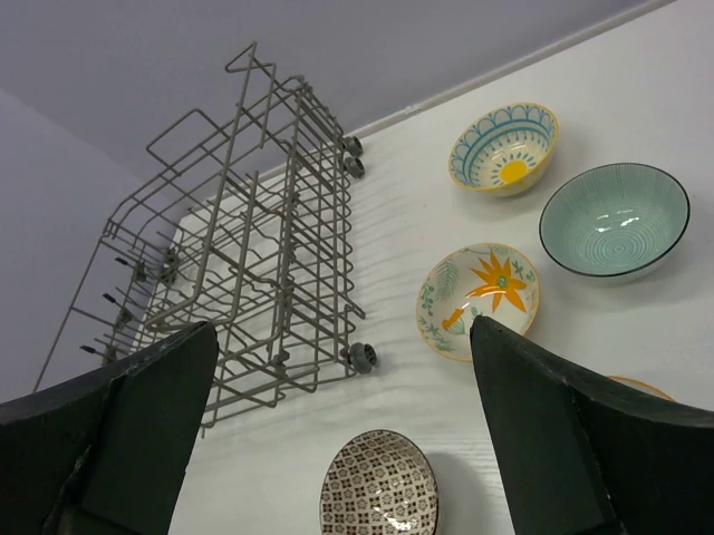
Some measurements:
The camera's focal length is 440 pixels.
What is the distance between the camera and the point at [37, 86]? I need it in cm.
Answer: 76.4 cm
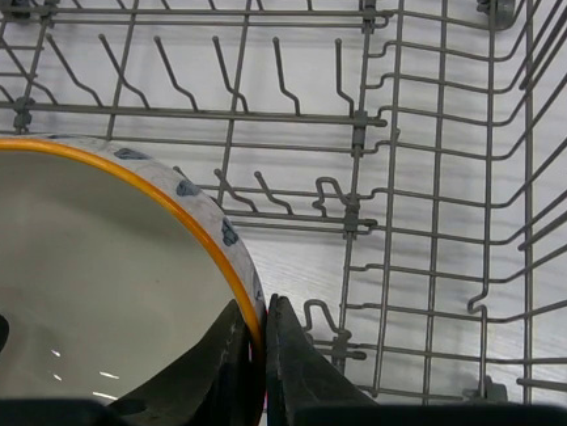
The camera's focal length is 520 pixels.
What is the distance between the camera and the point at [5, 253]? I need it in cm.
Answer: 16.1 cm
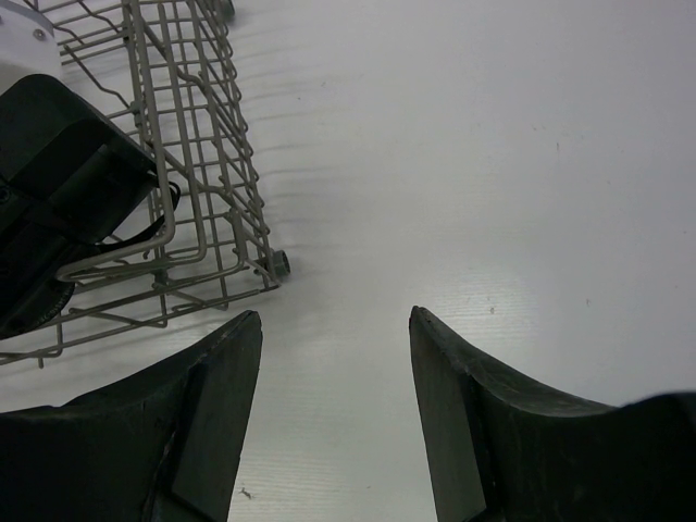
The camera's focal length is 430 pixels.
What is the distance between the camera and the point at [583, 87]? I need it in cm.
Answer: 45.3 cm
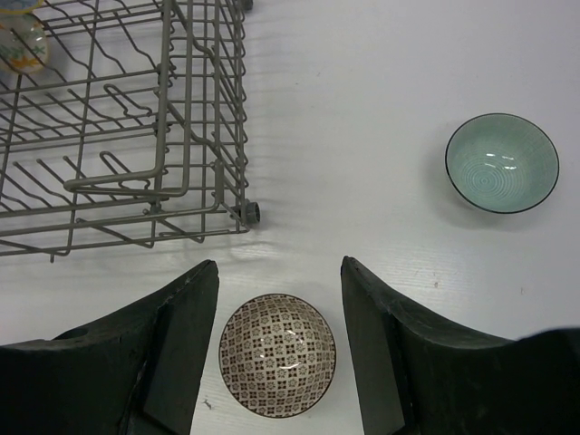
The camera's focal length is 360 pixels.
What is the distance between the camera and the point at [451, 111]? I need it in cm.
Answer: 45.0 cm
